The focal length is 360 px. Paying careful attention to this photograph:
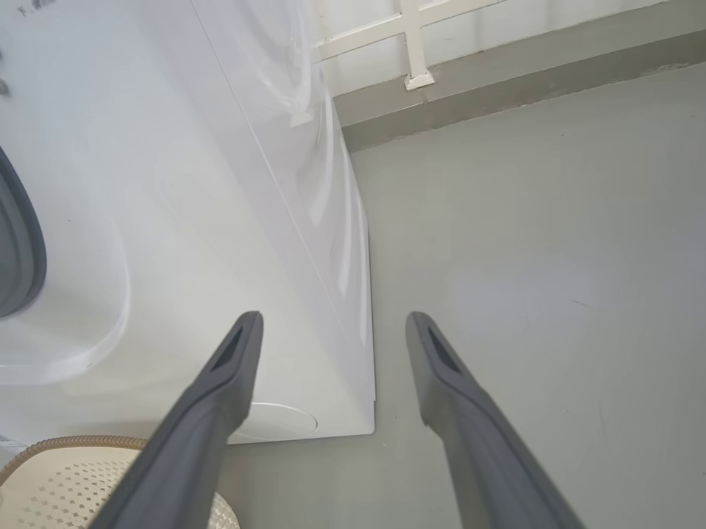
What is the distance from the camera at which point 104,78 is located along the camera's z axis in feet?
0.423

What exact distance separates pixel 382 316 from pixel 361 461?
185 mm

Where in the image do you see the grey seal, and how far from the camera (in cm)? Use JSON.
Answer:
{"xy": [10, 214], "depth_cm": 19.2}

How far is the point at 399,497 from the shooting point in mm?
342

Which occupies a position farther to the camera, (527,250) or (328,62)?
(328,62)

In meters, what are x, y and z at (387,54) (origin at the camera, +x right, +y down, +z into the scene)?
(0.075, -0.462, 0.791)

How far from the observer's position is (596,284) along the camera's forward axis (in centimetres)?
44.8

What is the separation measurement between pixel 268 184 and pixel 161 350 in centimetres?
16.1

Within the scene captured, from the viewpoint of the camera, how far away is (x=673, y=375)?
0.355m

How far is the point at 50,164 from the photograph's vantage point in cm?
17.2

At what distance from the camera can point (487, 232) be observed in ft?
1.820

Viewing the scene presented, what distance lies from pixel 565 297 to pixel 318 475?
1.140ft

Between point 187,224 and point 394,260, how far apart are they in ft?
1.369

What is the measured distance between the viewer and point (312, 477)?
0.374 meters

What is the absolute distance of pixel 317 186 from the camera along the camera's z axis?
31.9 cm

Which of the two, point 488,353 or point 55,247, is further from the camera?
point 488,353

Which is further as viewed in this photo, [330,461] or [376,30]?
[376,30]

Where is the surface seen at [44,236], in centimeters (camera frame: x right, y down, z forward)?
(-19.4, -1.8, 20.8)
